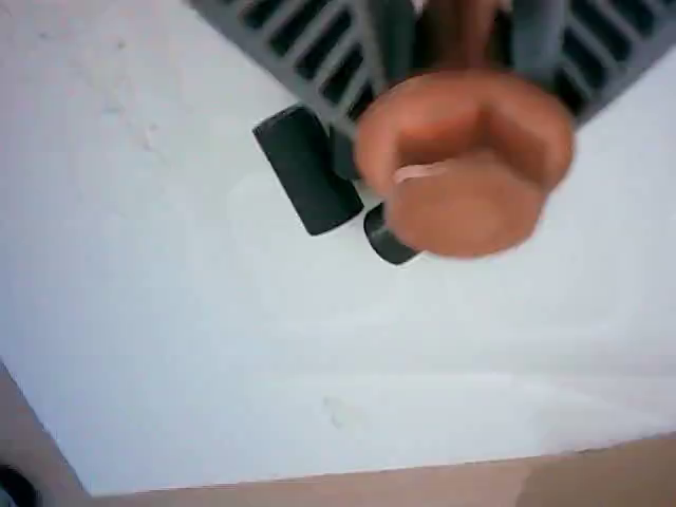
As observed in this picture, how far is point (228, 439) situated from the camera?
0.722ft

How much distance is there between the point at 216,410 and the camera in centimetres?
22.1

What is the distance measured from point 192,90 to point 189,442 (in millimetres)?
153

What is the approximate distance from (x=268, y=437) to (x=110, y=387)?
0.076 m

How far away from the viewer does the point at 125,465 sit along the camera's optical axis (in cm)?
20.9

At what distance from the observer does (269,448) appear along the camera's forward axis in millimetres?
221

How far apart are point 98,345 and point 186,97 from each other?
124mm

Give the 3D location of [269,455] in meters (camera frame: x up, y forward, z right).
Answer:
(-0.094, 0.221, -0.031)

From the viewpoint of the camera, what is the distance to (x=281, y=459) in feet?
0.726

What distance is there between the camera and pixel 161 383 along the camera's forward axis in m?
0.222

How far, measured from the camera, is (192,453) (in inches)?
8.57

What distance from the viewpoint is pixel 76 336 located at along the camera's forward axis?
22.0 centimetres

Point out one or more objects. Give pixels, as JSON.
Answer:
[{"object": "held bolt", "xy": [465, 158]}]

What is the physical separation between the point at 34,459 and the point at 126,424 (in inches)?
1.47

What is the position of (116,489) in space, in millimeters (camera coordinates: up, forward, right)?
(-102, 204, -94)
